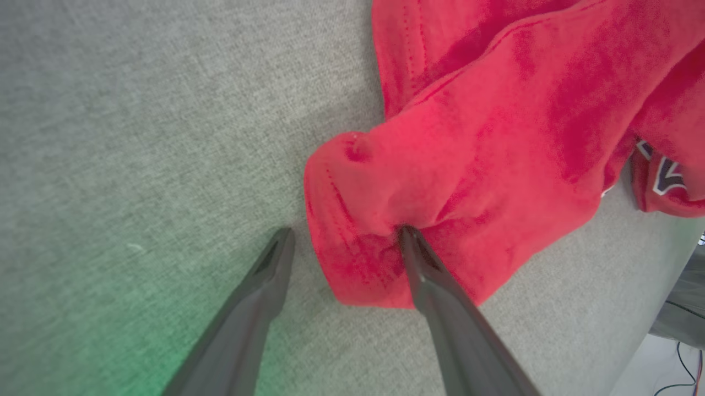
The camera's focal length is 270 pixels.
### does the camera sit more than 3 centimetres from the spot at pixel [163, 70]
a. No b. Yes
b. Yes

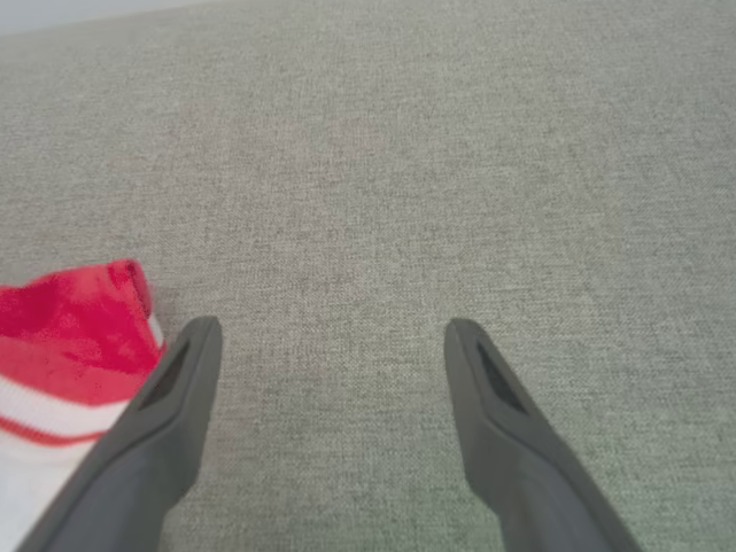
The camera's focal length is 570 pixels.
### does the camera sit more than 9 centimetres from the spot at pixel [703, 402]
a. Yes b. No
a. Yes

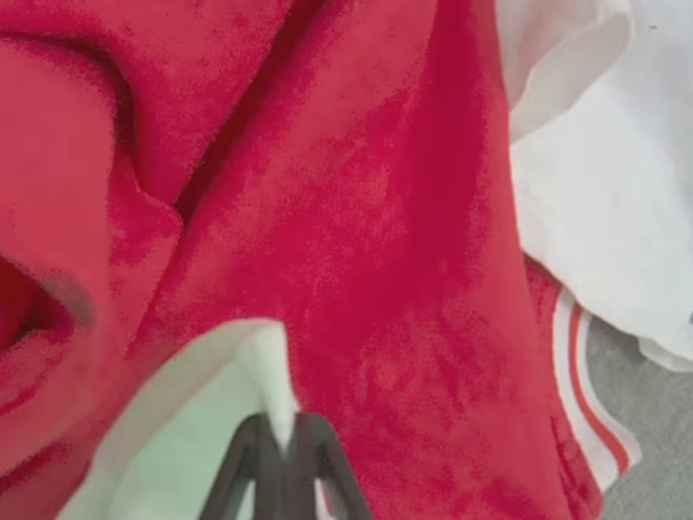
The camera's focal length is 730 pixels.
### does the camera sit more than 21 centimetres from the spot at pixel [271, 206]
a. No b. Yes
a. No

